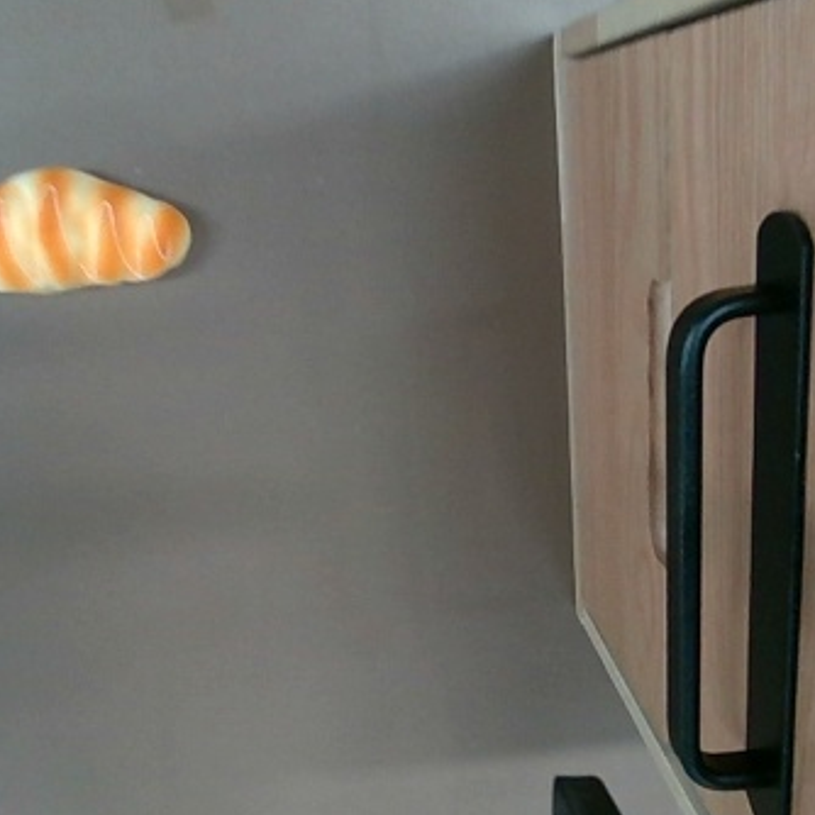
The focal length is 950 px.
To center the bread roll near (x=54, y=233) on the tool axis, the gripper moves 130 mm left and 107 mm up.
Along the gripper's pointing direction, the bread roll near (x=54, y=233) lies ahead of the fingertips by 339 mm.
